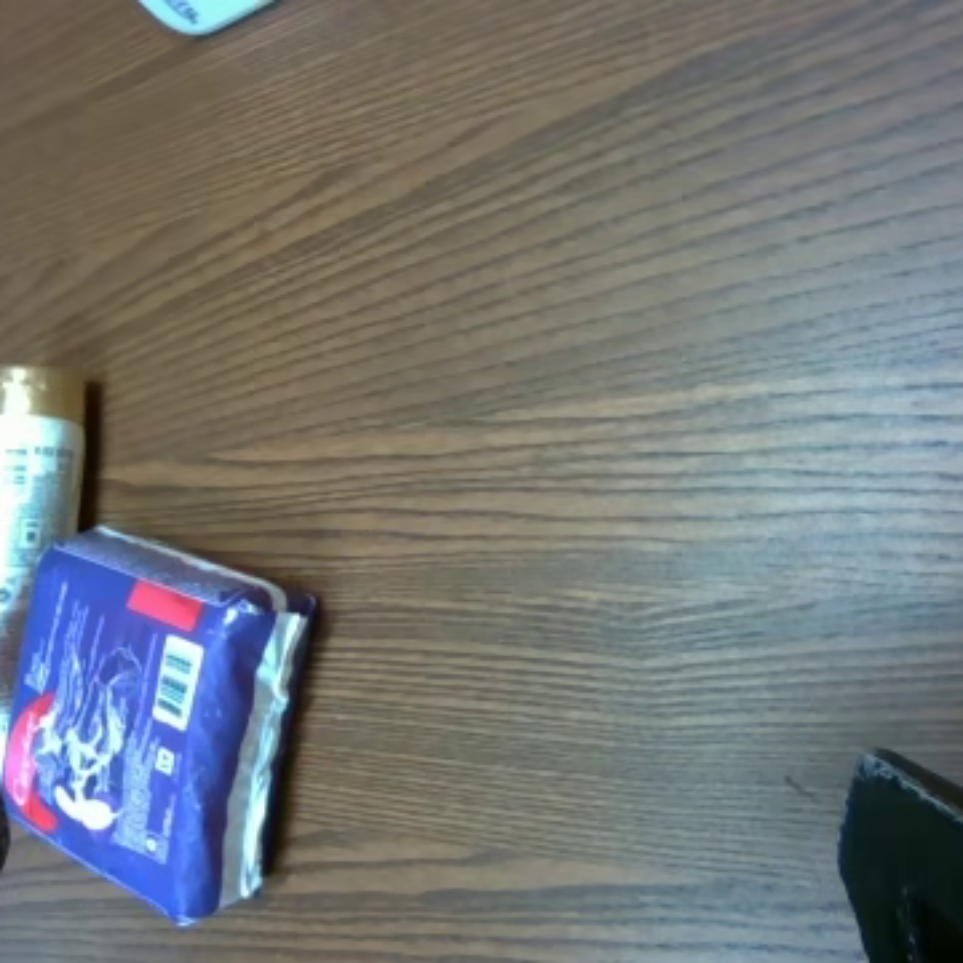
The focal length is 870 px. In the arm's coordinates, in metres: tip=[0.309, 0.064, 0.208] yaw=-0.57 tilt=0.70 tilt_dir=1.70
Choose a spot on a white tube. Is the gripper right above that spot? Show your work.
White tube: at (36, 397)
Going straight down, the gripper lands at: (733, 635)
Error right in the image ~ -0.308 m
Error up in the image ~ 0.099 m
Image right, in the arm's axes = (cos(yaw), sin(yaw)) = (cos(-0.57), sin(-0.57)) = (0.842, -0.540)
Image up, in the arm's axes = (-sin(yaw), cos(yaw)) = (0.540, 0.842)
Move = error right * image right + error up * image up = -0.308 * (0.842, -0.540) + 0.099 * (0.540, 0.842) = (-0.206, 0.250) m
Target = tip + move = (0.309, 0.064) + (-0.206, 0.250) = (0.103, 0.314) m
Distance to move = sqrt((-0.206)**2 + 0.250**2) = 0.324 m
Lined up (within 0.02 m)? 0.324 >= 0.02, so no
